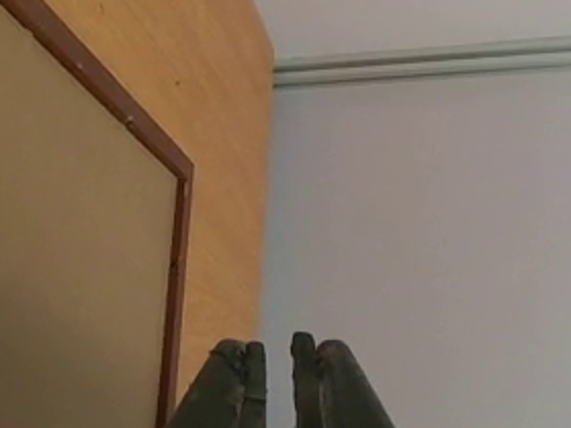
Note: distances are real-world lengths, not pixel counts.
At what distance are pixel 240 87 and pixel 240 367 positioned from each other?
72.6 cm

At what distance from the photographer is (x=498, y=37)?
87.3 centimetres

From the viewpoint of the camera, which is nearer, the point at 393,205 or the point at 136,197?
the point at 136,197

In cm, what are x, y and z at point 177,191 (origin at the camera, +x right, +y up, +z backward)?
(-7.8, 1.7, -58.3)

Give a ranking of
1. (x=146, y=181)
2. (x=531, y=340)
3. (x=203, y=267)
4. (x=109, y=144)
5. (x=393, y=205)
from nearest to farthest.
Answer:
(x=109, y=144)
(x=146, y=181)
(x=203, y=267)
(x=531, y=340)
(x=393, y=205)

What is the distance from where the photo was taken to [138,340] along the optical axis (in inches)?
20.07

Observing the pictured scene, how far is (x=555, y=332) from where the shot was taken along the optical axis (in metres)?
0.814

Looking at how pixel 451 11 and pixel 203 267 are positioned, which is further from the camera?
pixel 451 11

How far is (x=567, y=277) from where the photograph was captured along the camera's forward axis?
2.721 feet

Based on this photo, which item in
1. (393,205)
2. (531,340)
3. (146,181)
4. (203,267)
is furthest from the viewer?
(393,205)

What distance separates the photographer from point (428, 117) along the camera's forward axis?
0.928 meters

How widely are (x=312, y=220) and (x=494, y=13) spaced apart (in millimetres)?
301

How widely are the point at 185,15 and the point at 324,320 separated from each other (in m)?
0.374

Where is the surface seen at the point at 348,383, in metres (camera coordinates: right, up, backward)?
(0.006, -0.017, -0.083)

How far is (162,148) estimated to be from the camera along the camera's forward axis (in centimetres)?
54.2

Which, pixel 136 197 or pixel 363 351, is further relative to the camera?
pixel 363 351

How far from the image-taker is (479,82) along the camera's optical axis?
93.0 cm

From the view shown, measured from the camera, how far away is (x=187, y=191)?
23.12 inches

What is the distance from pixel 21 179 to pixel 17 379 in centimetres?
9.1

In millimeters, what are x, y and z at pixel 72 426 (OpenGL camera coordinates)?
(-109, -107, -425)

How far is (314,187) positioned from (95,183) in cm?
49.3

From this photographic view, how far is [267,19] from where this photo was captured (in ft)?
2.879

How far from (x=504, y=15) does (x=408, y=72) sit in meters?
0.144
